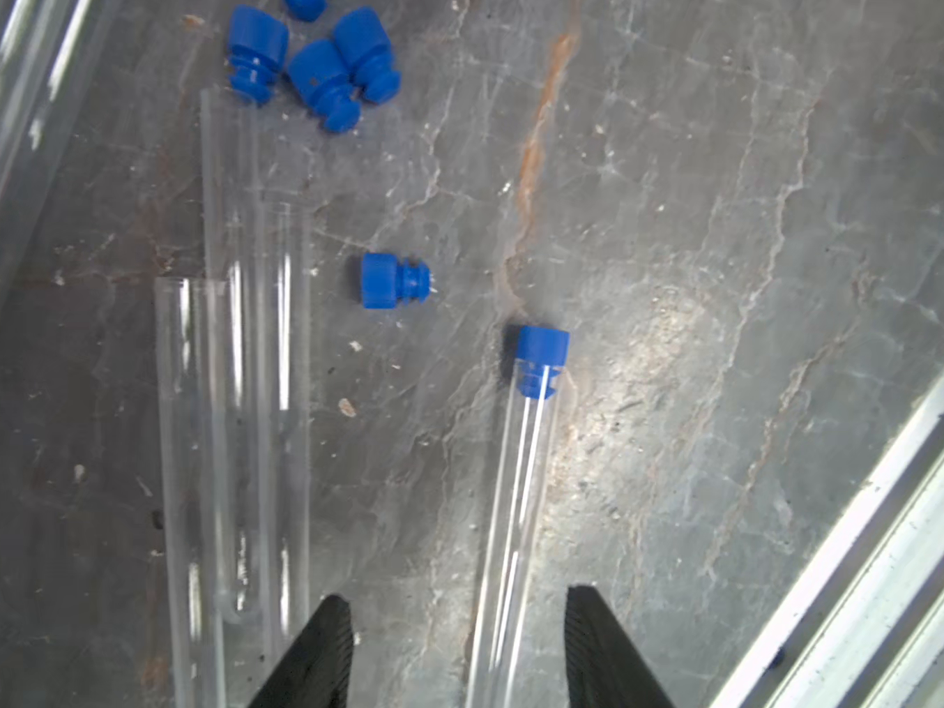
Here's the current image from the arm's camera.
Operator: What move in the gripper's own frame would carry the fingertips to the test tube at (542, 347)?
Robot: Using the gripper's own axes, the move from the fingertips to the test tube at (542, 347) is 2.6 cm to the right, 2.9 cm up and 6.3 cm forward.
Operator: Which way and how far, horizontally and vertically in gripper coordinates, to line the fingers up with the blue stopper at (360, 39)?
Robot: You'd move 2.6 cm to the left and 10.4 cm up.
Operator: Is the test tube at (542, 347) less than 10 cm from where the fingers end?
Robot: Yes.
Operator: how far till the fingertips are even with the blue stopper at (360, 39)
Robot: About 9.4 cm.
